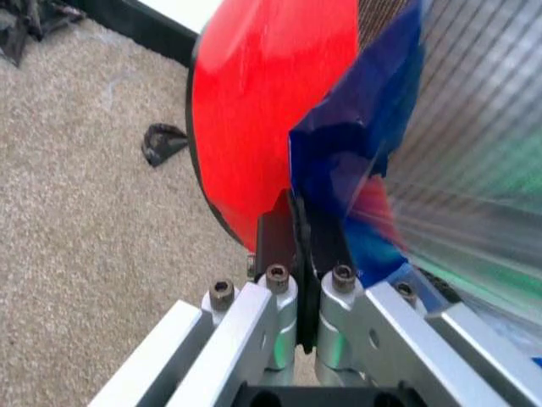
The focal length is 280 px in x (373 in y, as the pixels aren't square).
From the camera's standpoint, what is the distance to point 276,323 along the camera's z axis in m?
0.086

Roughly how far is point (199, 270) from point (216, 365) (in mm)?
315

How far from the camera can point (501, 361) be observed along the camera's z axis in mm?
61

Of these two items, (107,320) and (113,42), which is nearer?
(107,320)

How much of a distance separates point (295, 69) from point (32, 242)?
0.312 metres

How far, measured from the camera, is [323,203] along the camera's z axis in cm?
12.3

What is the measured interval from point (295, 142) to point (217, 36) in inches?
3.03

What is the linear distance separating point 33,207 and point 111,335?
0.132 meters

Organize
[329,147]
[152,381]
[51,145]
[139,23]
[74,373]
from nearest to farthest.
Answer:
[152,381] < [329,147] < [74,373] < [51,145] < [139,23]

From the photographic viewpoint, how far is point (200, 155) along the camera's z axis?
0.182 metres

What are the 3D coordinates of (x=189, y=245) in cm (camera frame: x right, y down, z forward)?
(-10.7, 3.8, 36.7)

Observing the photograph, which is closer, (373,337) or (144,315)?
(373,337)

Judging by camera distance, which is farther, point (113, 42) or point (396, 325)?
point (113, 42)

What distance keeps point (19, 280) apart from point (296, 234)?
11.97 inches

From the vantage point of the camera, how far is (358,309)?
8.1 cm

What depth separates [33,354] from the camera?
258mm

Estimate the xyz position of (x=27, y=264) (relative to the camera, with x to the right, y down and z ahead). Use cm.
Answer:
(-24.4, 4.3, 27.5)

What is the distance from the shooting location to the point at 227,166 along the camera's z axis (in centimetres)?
16.4

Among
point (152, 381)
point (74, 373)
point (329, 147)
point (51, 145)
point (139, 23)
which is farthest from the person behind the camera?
point (139, 23)

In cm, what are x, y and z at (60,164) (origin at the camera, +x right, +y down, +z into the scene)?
(-24.3, -3.7, 31.6)

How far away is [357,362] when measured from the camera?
9.2cm

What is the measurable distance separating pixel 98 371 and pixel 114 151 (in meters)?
0.196

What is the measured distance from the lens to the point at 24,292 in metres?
0.267
